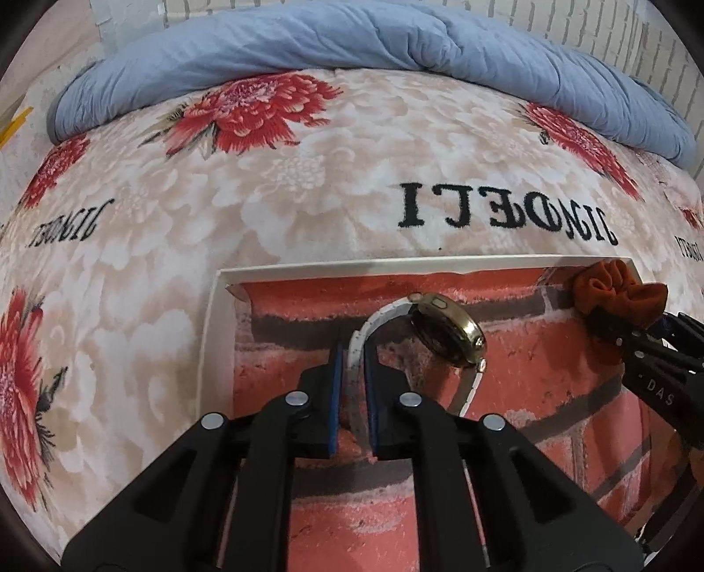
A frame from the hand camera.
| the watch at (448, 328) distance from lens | 109 millimetres |
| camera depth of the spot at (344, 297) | 147 millimetres |
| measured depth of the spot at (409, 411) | 68 millimetres |
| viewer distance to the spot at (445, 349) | 119 millimetres |
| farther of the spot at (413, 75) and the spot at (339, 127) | The spot at (413, 75) |
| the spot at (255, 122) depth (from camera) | 266 millimetres |
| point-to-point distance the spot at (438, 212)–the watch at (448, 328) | 116 millimetres |
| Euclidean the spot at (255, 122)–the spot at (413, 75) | 295 millimetres |
